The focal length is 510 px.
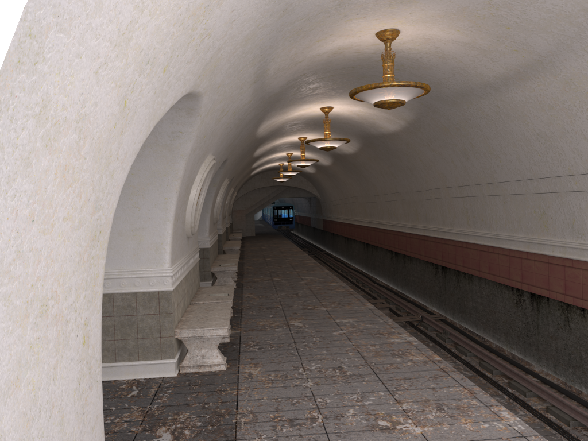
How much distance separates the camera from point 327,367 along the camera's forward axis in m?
5.89

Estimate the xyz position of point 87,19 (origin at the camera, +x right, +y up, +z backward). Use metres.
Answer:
(-0.72, 0.70, -1.77)

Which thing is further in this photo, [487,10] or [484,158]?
[484,158]

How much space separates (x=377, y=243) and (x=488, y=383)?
1038 cm

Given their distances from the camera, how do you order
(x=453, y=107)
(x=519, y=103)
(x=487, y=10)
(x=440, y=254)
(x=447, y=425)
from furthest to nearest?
(x=440, y=254) > (x=453, y=107) > (x=519, y=103) > (x=487, y=10) > (x=447, y=425)

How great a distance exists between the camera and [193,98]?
4437 millimetres

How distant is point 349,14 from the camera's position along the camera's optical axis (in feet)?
17.9

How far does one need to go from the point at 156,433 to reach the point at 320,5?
4.11m

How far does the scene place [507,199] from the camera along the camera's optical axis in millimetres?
9033

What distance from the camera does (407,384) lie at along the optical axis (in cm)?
525

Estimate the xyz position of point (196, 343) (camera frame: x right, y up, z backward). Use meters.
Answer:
(-1.13, -1.42, -5.90)

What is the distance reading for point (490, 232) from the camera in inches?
389

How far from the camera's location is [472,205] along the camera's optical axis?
1047 cm

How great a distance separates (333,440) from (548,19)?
4.63 meters

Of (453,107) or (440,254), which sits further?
(440,254)

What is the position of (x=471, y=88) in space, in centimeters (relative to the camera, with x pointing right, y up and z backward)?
(267, 199, -768)

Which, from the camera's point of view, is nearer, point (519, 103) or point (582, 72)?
point (582, 72)

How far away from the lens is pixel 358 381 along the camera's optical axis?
5.38 m

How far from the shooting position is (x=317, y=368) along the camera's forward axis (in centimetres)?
586

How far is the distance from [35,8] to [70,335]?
62.3 inches

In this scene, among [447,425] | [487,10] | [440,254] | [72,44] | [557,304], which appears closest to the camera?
[72,44]

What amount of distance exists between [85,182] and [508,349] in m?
9.14

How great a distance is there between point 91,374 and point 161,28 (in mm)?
1883
